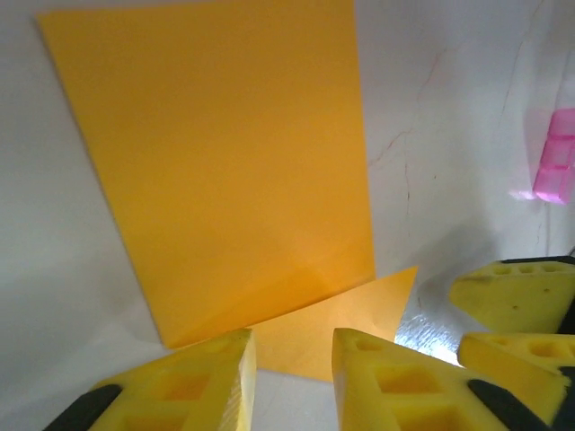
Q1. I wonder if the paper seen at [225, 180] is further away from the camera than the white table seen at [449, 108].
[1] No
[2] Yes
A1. [1]

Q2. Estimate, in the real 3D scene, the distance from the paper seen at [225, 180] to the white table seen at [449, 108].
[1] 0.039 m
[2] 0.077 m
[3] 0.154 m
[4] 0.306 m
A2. [3]

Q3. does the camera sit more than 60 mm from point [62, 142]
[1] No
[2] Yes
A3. [2]

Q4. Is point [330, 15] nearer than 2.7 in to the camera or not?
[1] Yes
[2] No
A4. [2]

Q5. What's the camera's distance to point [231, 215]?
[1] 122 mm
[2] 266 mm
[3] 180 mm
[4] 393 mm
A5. [1]

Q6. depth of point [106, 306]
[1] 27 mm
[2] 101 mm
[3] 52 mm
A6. [2]

